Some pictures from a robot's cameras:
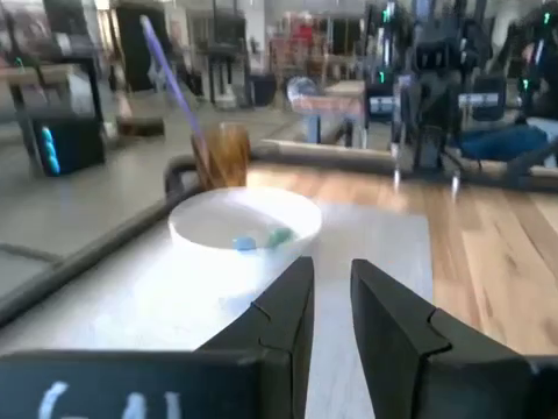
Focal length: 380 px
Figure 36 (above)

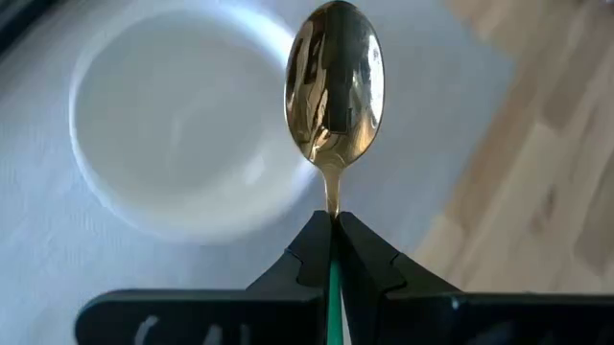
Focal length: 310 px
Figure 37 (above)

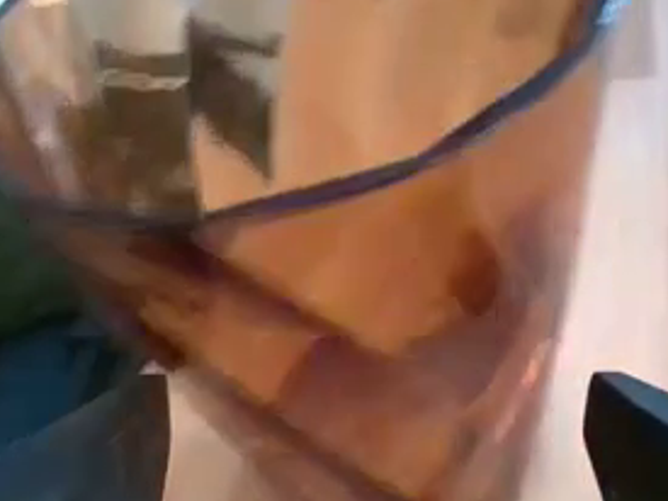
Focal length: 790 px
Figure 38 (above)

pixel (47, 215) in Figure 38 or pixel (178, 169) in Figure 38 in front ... pixel (47, 215) in Figure 38
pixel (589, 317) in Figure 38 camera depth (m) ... 0.19
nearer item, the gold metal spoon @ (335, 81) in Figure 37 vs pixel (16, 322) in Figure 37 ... gold metal spoon @ (335, 81) in Figure 37
